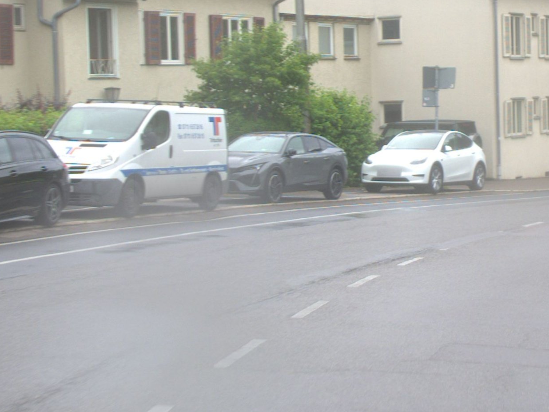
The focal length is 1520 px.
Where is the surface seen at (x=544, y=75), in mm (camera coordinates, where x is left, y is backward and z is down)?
(-9349, -52367, -4475)

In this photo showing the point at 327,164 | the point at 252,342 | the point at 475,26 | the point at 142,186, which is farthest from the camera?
the point at 475,26

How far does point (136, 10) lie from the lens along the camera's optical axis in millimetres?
39030

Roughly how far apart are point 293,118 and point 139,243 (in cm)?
1803

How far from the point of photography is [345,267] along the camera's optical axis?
18441 mm

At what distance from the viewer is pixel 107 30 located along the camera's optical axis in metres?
40.0

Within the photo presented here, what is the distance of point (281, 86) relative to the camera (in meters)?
36.7

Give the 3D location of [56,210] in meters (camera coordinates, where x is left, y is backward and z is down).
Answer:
(3.28, -22.96, 0.06)

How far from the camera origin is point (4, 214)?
70.3 feet

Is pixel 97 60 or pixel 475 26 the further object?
pixel 475 26

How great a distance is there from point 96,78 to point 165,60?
4395mm

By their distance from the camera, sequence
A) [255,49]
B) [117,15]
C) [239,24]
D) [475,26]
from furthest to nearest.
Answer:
1. [475,26]
2. [239,24]
3. [117,15]
4. [255,49]

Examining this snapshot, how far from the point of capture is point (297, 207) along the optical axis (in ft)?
102

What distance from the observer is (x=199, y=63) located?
4328 centimetres

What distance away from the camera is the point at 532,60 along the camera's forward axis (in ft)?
169

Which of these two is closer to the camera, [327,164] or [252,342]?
[252,342]

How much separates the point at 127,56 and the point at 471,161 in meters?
9.27

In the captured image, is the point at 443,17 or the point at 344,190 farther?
the point at 443,17

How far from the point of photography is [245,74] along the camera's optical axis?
36.5 m

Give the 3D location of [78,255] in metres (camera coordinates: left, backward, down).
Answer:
(2.51, -19.56, 0.62)

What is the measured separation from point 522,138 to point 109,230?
96.3 ft

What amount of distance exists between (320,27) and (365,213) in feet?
65.1

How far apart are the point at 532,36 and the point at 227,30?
12645mm
